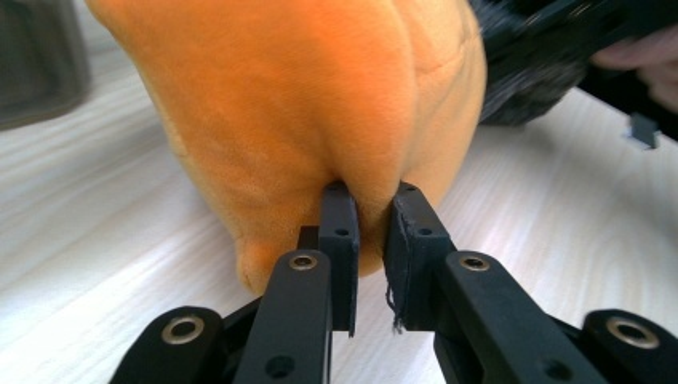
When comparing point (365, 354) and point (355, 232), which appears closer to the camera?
point (355, 232)

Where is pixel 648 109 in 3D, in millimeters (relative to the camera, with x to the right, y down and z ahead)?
(286, -76, 318)

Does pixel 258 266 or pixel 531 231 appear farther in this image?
pixel 531 231

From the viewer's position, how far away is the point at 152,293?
0.13 metres

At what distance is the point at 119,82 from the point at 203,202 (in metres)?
0.09

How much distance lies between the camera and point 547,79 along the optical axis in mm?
187

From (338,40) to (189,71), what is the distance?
38mm

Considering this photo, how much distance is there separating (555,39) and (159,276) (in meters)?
0.20

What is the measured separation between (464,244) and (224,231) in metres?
0.12

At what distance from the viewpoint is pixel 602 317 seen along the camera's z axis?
55 millimetres

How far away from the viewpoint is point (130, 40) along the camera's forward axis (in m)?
0.09

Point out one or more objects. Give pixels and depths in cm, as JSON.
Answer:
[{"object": "orange plush", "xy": [311, 120], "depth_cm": 9.6}]

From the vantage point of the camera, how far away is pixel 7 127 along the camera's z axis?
0.15m

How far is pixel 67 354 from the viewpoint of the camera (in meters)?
0.11

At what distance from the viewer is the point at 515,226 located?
191 mm

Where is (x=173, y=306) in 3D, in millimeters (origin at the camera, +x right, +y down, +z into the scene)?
(-60, 41, 125)

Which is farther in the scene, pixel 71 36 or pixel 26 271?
pixel 71 36

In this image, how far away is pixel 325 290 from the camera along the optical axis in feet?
0.20
